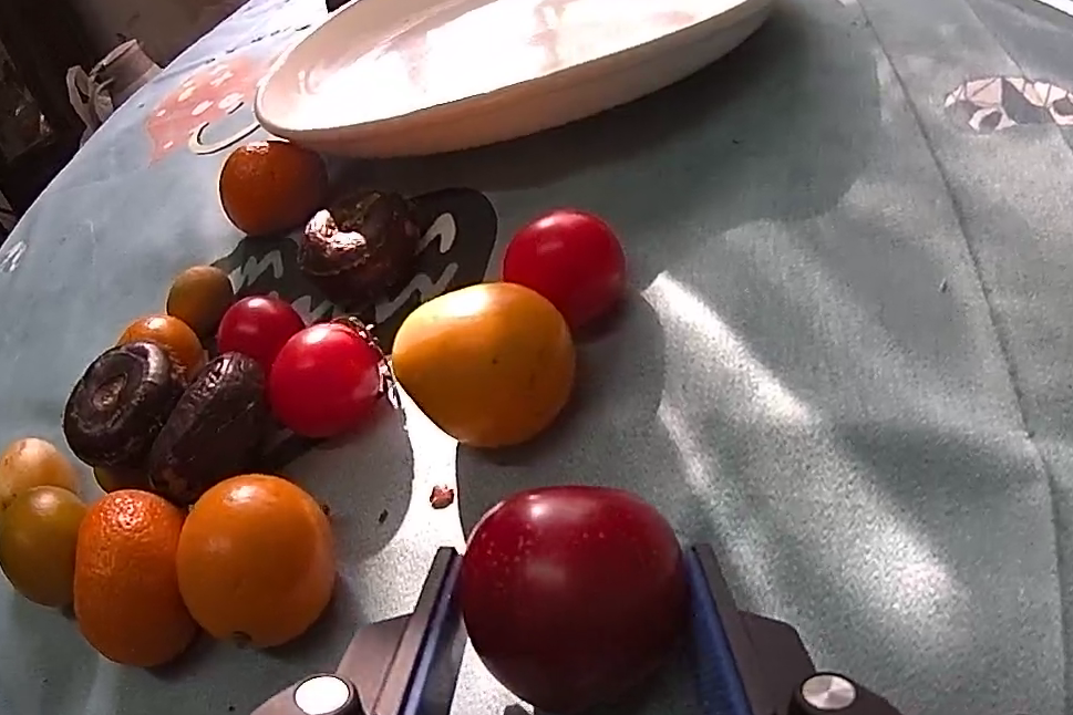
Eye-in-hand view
Comparing the yellow-orange fruit with the dark red plum, the nearer to the camera is the dark red plum.
The estimated width of the dark red plum is 1.5 in.
